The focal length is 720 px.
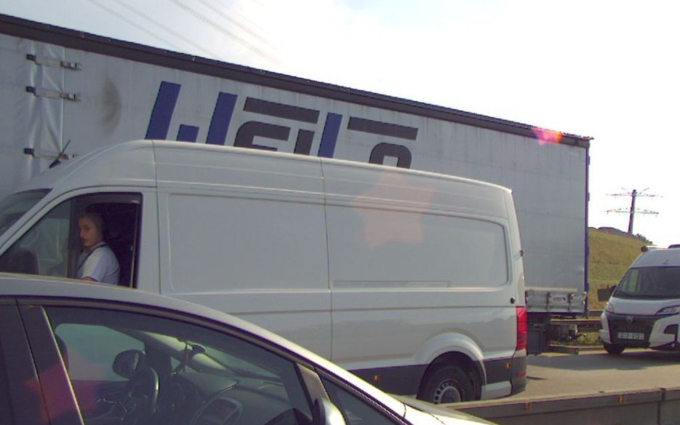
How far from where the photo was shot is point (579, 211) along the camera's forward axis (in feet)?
41.7

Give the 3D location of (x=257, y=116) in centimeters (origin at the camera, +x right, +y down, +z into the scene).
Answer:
(-103, -114, 894)

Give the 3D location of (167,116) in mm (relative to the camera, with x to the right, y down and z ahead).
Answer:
(-1987, -1057, 8154)

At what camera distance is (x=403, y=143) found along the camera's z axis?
10.2 m

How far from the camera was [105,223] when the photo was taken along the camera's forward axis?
5172 mm

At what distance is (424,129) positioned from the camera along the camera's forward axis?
10.6 m

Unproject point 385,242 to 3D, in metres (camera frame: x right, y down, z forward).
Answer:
(0.41, 0.27, 6.66)

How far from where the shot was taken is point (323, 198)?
249 inches

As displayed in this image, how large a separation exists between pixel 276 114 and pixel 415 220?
9.48ft

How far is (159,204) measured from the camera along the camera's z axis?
19.0 feet

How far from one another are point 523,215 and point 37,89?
530 cm

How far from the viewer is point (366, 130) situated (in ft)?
32.7

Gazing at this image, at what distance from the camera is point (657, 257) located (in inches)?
688

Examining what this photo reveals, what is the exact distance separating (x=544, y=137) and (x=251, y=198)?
771 cm

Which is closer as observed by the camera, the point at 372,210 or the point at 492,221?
the point at 372,210

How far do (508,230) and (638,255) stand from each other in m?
11.5

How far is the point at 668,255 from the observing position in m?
17.4

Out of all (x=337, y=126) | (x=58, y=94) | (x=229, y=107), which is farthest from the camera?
(x=337, y=126)

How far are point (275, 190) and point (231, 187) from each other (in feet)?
1.32

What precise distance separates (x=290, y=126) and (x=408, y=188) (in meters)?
2.71

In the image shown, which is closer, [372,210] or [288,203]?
[288,203]

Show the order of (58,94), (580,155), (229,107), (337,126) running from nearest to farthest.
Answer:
(58,94)
(229,107)
(337,126)
(580,155)

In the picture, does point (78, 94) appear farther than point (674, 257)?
No
